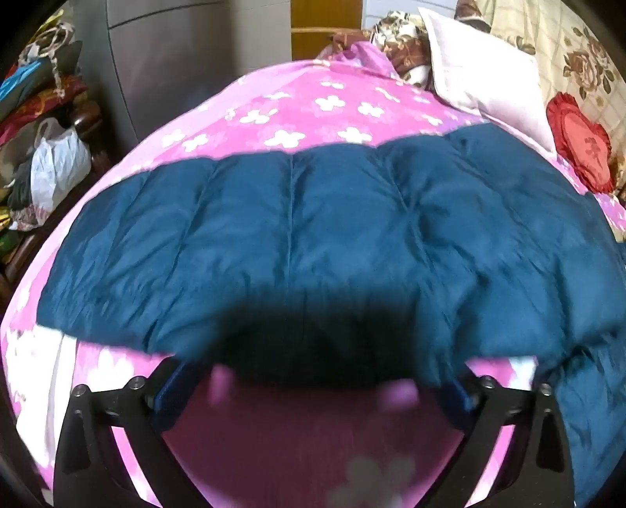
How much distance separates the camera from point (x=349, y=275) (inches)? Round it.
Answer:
4 inches
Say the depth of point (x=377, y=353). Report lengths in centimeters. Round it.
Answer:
8 centimeters
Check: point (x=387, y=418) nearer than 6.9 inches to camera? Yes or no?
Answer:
yes
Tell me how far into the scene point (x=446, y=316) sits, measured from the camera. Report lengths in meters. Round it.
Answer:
0.08 meters
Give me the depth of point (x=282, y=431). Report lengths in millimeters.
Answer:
78 millimeters
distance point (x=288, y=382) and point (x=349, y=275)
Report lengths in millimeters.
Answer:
46 millimeters
